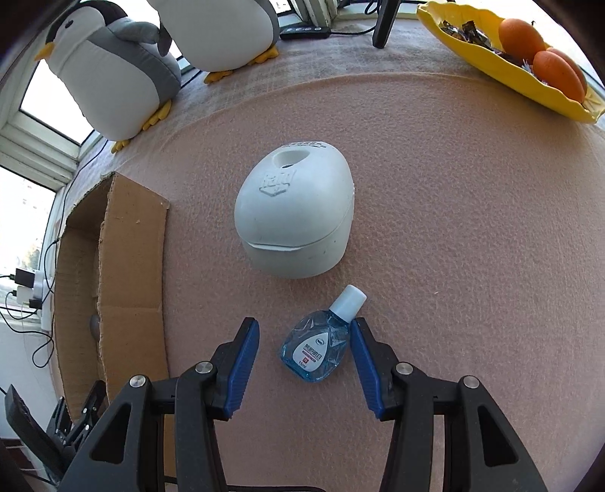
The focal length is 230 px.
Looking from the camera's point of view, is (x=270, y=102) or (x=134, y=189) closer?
(x=134, y=189)

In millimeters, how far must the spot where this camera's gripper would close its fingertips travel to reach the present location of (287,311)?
16

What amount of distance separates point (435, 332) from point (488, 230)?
0.235ft

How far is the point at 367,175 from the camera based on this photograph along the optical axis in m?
0.139

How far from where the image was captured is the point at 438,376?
10.5cm

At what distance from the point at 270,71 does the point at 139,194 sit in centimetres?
19.0

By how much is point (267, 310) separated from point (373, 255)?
0.071 meters

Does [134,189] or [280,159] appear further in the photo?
[134,189]

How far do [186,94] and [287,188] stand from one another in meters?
0.310

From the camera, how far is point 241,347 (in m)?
0.091

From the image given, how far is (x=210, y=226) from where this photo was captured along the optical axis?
0.166m

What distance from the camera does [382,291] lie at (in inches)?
4.89

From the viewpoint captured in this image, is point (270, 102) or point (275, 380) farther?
point (270, 102)

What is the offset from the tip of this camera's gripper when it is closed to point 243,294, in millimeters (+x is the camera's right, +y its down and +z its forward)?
(-40, -16, 18)

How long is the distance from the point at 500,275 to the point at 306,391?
0.449 ft

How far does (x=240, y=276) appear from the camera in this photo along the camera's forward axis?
5.92 inches

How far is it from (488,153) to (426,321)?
0.427ft

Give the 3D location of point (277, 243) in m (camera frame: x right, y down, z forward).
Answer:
(-0.010, -0.007, 0.091)

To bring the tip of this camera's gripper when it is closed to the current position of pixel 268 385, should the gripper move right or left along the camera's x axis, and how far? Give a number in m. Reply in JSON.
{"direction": "left", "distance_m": 0.023}

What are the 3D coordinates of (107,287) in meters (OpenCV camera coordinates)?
(-0.126, 0.016, 0.111)

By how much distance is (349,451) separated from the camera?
109 mm

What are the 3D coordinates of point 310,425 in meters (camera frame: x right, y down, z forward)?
(0.004, 0.100, 0.119)

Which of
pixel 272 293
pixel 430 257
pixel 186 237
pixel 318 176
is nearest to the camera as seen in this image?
pixel 318 176

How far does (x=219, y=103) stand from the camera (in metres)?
0.203

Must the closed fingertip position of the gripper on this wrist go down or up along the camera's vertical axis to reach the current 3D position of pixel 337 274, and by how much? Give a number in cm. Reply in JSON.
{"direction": "up", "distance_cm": 3.0}

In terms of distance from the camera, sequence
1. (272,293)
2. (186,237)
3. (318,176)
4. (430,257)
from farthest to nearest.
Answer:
1. (186,237)
2. (272,293)
3. (430,257)
4. (318,176)

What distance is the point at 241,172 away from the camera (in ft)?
0.549
